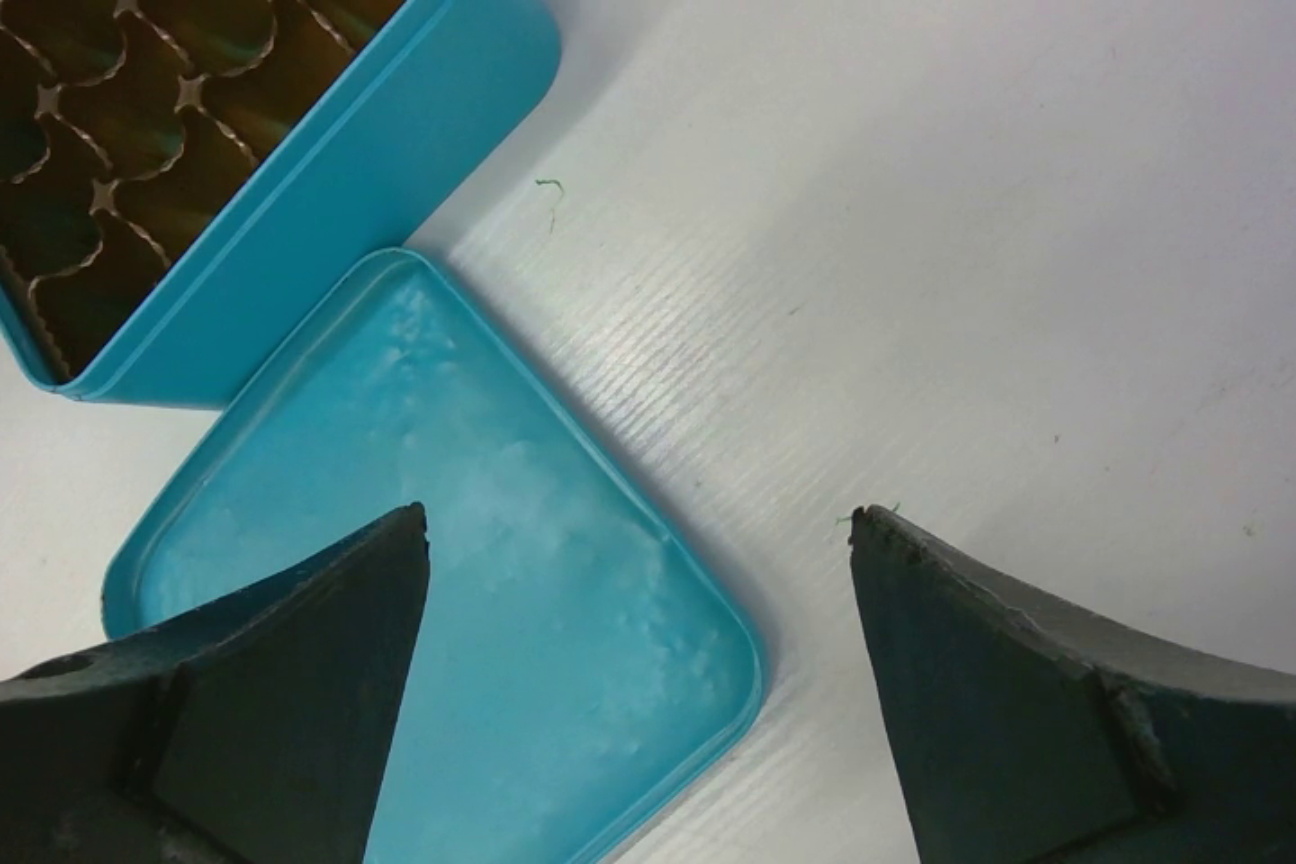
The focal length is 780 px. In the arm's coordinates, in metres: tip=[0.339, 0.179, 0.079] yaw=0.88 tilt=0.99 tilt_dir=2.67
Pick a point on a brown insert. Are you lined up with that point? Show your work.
Brown insert: at (99, 108)
Going straight down, the gripper lands at: (717, 510)
Gap right in the image ≈ -0.190 m
Gap up in the image ≈ 0.126 m
Image right, in the arm's axes = (cos(yaw), sin(yaw)) = (cos(0.88), sin(0.88)) = (0.637, 0.771)
Image up, in the arm's axes = (-sin(yaw), cos(yaw)) = (-0.771, 0.637)
Move = gap right × image right + gap up × image up = -0.190 × (0.637, 0.771) + 0.126 × (-0.771, 0.637) = (-0.218, -0.066) m
Target = tip + move = (0.339, 0.179) + (-0.218, -0.066) = (0.121, 0.113) m
Distance to move = √((-0.218)² + (-0.066)²) = 0.228 m
Lined up (within 0.02 m)? 0.228 ≥ 0.02, so no
